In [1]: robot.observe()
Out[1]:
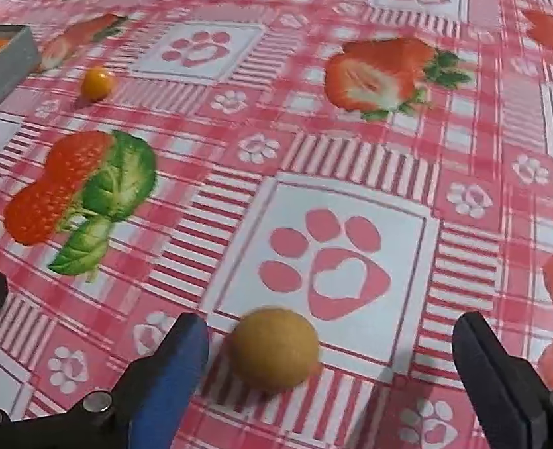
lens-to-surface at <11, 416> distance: 12.5 cm
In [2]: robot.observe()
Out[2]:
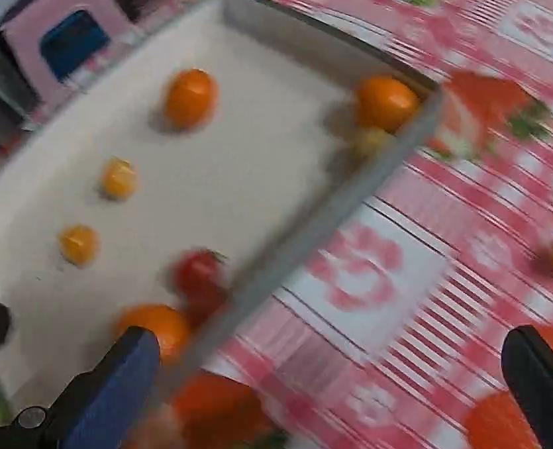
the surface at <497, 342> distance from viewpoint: 16.4 cm
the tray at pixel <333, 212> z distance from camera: 18.3 cm
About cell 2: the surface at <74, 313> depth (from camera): 22.1 cm
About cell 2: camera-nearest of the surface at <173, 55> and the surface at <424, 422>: the surface at <424, 422>
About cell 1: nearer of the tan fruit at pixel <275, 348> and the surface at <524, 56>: the tan fruit at pixel <275, 348>
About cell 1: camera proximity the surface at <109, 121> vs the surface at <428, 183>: the surface at <428, 183>
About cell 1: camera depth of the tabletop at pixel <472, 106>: 19.1 cm
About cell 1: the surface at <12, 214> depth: 18.5 cm
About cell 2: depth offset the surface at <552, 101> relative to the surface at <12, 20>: -56.2 cm
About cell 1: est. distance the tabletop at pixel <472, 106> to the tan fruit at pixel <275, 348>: 16.3 cm
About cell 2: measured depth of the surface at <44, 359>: 21.3 cm
